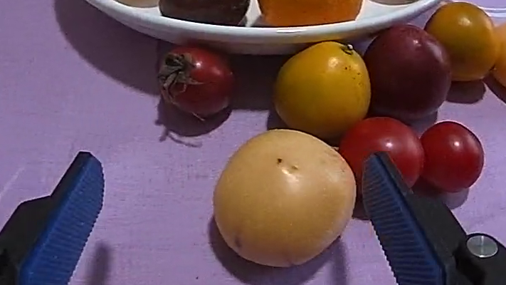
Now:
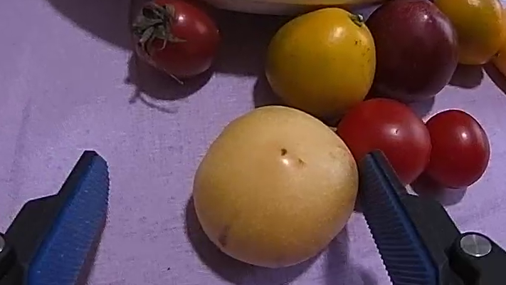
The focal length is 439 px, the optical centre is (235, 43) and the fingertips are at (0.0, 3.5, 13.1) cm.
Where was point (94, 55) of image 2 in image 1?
[127, 102]
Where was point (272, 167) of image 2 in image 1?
[272, 175]
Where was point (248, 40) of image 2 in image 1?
[259, 78]
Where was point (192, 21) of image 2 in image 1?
[208, 65]
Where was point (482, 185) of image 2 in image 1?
[485, 189]
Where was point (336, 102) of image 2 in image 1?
[334, 123]
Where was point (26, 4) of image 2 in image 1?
[65, 61]
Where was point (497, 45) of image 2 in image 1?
[491, 60]
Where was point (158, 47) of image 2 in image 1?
[179, 90]
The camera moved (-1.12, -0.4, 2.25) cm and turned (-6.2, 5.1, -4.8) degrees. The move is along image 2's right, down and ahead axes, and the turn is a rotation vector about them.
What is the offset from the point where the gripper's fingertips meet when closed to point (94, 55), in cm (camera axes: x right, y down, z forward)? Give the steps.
Match in image 1: (127, 102)
Lens distortion: too large to triangulate
Estimated depth ≈ 16.7 cm
Right of the camera ≈ -5.6 cm
Down from the camera ≈ 0.5 cm
Offset = (right, down, depth) - fingertips = (-5.6, 0.5, 16.7) - (0.0, 3.5, 13.1) = (-5.6, -3.0, 3.6) cm
Is that point where the fingertips would close? no
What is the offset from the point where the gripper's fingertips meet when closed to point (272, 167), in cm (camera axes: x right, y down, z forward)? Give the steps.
Match in image 1: (272, 175)
Lens distortion: small
With the camera's turn undone = (272, 175) rotated by (6.2, -5.1, 4.8) degrees = (224, 125)
Disparity in x = 224 - 272 = -48 px
Pixels from centre = 224 - 235 = -11 px
Depth = (focal length * move right - pixels from centre * move ahead) / disparity = (439 * (-1.12) - (-11) * 2.25) / (-48) = (-491.68 - (-24.75)) / (-48) = -466.93 / (-48) = 9.7 cm
Right of the camera = (x - centre x) * depth / focal length = (272 - 235) * 9.7 / 439 = 0.8 cm
Down from the camera = (y - centre y) * depth / focal length = (167 - 43) * 9.7 / 439 = 2.7 cm
Offset = (right, down, depth) - fingertips = (0.8, 2.7, 9.7) - (0.0, 3.5, 13.1) = (0.8, -0.8, -3.4) cm
Is that point where the fingertips would close? maybe
